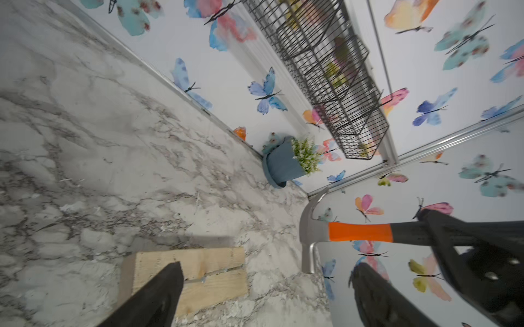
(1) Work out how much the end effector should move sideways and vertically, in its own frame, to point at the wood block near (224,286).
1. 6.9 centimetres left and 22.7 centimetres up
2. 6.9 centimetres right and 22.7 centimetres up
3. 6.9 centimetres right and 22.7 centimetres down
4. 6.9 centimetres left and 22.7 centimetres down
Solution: 4. 6.9 centimetres left and 22.7 centimetres down
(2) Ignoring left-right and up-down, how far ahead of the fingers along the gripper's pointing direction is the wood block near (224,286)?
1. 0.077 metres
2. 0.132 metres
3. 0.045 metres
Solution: 2. 0.132 metres
